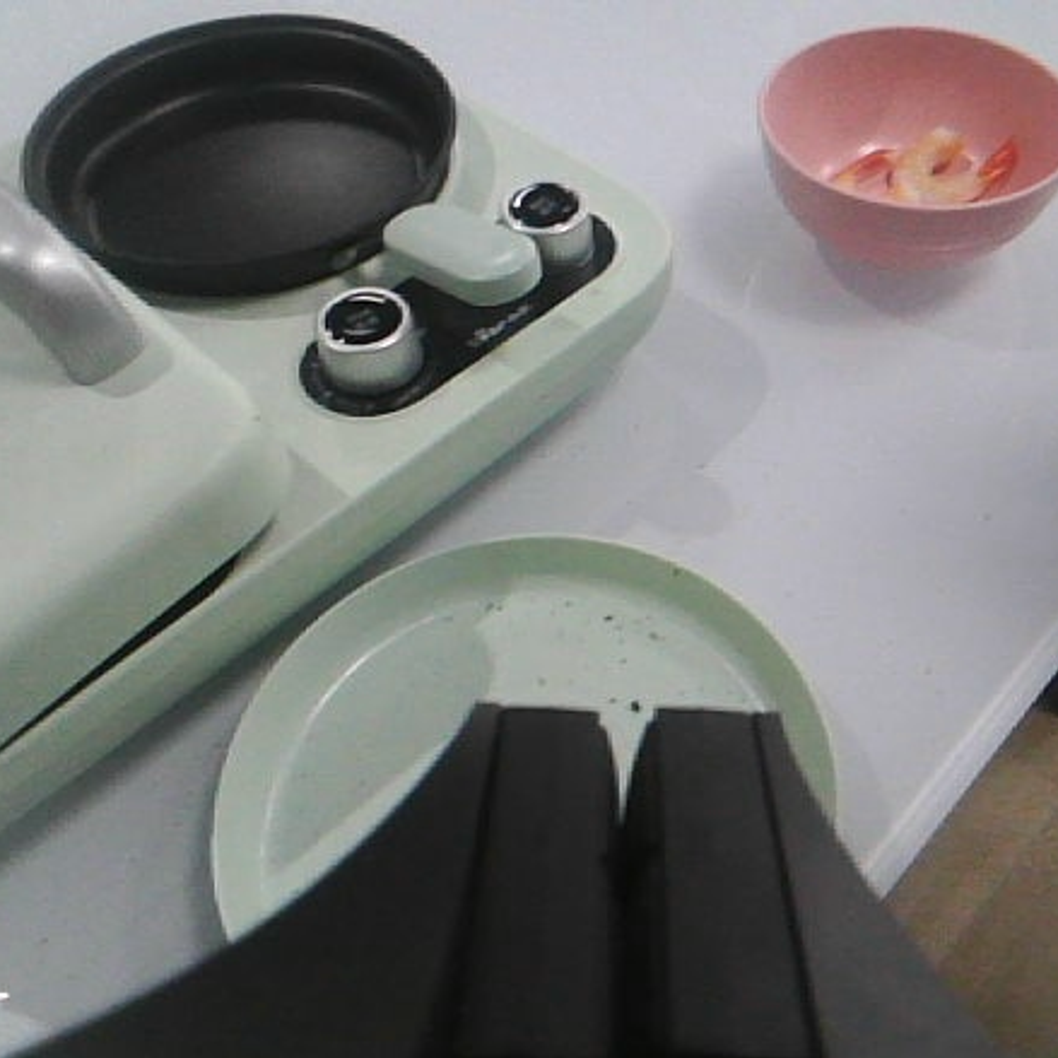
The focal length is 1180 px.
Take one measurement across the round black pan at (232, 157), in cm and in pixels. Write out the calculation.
True size ~ 16.1 cm
Edges: (23, 180), (454, 132)
Apparent size = sqrt((454 - 23)**2 + (180 - 132)**2) = 434 px
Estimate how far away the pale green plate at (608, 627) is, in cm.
36.6
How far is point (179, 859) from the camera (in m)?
0.363
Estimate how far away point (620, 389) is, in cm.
48.3
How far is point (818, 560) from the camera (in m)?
0.428
